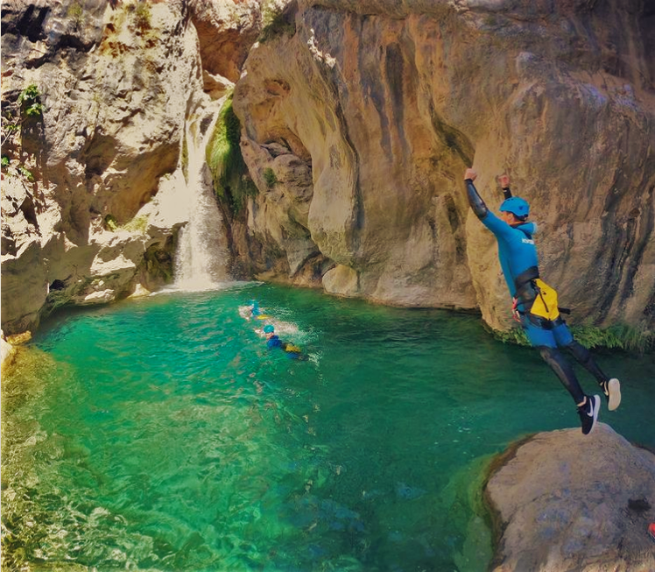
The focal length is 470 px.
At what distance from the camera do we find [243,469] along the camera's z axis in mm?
4875

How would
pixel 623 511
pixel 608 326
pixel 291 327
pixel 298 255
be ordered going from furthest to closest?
pixel 298 255, pixel 291 327, pixel 608 326, pixel 623 511

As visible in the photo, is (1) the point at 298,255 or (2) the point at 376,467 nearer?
(2) the point at 376,467

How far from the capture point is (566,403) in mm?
6078

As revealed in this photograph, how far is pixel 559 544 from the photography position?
10.8 ft

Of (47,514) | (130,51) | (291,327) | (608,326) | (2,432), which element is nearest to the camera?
(47,514)

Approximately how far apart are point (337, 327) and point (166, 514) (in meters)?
6.18

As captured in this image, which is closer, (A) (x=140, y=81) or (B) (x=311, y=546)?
(B) (x=311, y=546)

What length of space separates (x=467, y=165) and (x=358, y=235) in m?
3.45

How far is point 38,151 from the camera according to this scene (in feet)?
34.6

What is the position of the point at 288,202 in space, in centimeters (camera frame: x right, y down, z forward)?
(-121, -258, 1467)

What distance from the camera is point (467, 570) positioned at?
135 inches

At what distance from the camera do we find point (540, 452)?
4.47 meters

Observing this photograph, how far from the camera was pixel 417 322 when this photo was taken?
32.8 ft

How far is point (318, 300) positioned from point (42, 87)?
26.8 feet

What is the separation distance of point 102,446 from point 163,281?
35.7ft

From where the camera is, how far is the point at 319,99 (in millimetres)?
11602

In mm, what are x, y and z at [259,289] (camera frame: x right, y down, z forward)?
(-2155, 111, 15008)

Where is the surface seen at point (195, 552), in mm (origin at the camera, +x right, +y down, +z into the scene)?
(-1052, 2124, 3771)

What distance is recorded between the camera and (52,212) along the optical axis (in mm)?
10898

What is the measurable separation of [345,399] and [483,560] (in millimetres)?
3107

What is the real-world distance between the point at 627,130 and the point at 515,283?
160 inches

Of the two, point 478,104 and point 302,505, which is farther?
point 478,104
